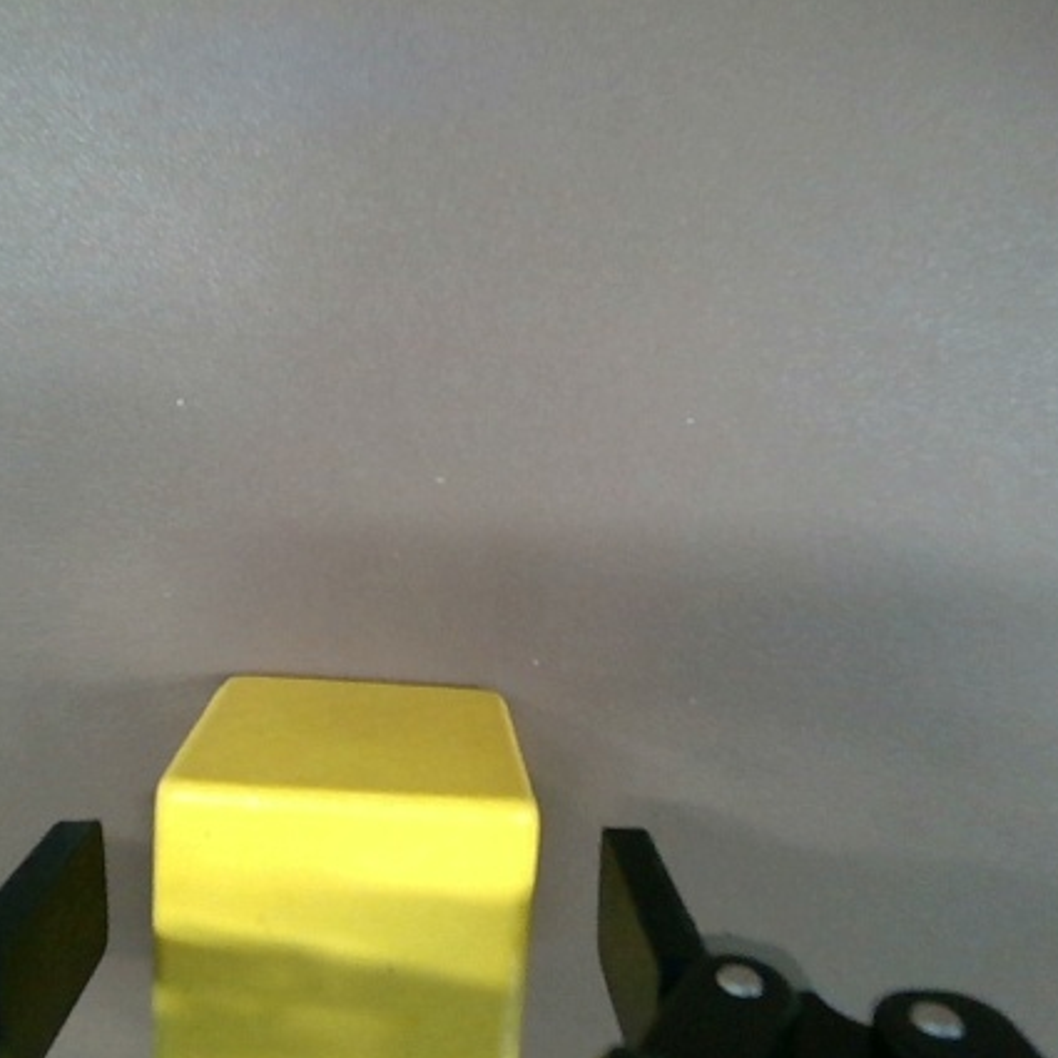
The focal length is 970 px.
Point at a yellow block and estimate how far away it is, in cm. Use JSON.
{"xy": [349, 825], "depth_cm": 12.5}
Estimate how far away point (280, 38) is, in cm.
15.5
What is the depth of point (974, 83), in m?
0.156
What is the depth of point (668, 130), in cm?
15.7
